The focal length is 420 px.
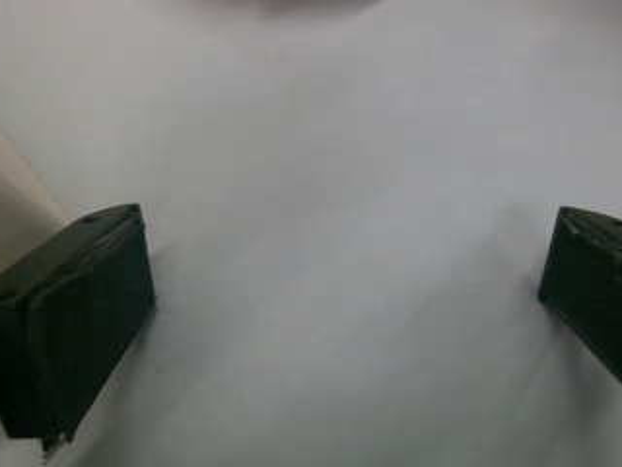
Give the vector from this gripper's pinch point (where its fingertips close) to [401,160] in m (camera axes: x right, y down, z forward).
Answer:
(0.013, -0.022, 0.003)

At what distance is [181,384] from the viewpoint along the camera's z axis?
0.091 metres

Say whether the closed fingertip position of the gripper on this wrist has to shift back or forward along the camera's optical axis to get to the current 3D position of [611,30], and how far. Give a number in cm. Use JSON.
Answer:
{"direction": "forward", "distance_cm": 2.4}

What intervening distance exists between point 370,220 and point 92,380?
6.9 centimetres

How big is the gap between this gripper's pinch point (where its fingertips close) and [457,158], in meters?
0.036

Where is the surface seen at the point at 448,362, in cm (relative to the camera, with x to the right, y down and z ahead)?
(3.1, 2.9, 9.3)

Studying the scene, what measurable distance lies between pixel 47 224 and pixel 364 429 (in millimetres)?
76

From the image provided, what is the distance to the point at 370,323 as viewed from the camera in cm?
9.7

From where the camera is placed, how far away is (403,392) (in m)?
0.091

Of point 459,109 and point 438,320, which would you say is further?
point 459,109

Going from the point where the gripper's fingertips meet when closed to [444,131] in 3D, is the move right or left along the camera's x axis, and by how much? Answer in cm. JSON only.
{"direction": "right", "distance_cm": 2.6}

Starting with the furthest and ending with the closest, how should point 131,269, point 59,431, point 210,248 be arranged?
point 210,248, point 131,269, point 59,431

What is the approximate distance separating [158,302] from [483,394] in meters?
0.075

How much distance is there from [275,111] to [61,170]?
5.9 centimetres

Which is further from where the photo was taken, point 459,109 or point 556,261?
point 459,109

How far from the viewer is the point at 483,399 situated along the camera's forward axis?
90 mm

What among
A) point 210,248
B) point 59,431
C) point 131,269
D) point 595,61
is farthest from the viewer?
point 595,61

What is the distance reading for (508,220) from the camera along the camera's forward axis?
10.7cm

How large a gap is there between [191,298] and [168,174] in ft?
0.115

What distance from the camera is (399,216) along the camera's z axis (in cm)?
10.7

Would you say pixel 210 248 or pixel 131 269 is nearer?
pixel 131 269

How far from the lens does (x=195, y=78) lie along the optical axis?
12.5cm

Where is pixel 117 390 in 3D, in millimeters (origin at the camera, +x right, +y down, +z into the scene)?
(-41, 33, 90)

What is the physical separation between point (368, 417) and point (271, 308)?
0.104 feet

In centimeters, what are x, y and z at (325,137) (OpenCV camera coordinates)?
(0.4, -2.7, 11.7)

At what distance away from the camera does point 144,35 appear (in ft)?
0.433

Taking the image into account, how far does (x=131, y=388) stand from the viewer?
91 mm
